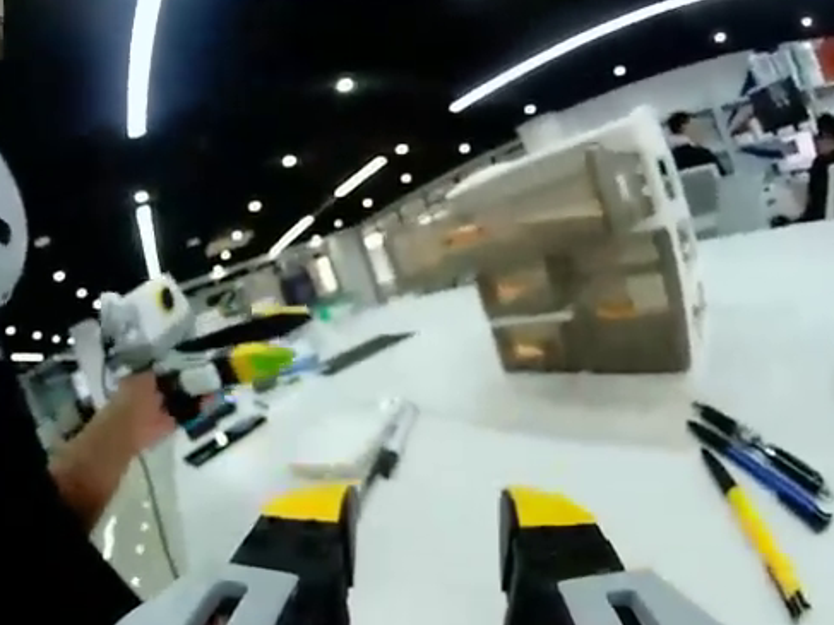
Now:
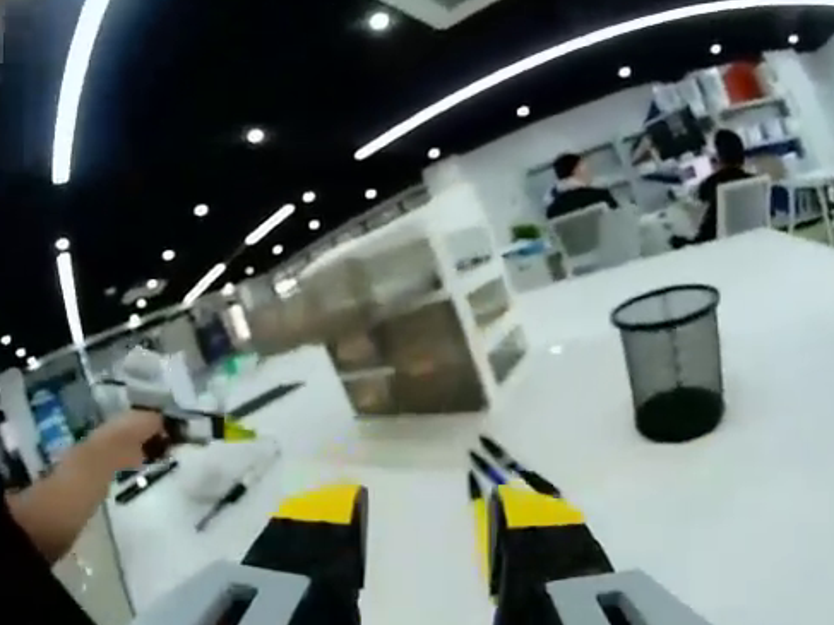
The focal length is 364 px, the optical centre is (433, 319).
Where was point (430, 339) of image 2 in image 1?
[630, 279]
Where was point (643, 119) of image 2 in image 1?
[739, 88]
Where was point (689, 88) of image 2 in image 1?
[784, 59]
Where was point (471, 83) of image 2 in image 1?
[569, 37]
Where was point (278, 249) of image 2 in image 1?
[368, 202]
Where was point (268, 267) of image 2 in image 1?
[357, 221]
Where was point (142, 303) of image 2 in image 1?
[227, 255]
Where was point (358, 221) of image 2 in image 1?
[451, 176]
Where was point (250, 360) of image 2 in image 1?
[343, 309]
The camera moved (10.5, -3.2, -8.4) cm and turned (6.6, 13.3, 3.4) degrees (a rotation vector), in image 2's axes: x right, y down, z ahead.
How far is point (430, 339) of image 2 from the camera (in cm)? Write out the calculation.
Same point in image 1: (630, 279)
Lens distortion: too large to triangulate
Depth by eye: about 39.8 cm
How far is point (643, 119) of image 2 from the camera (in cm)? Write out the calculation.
Same point in image 1: (739, 88)
Lens distortion: too large to triangulate
Depth by eye: about 391.4 cm
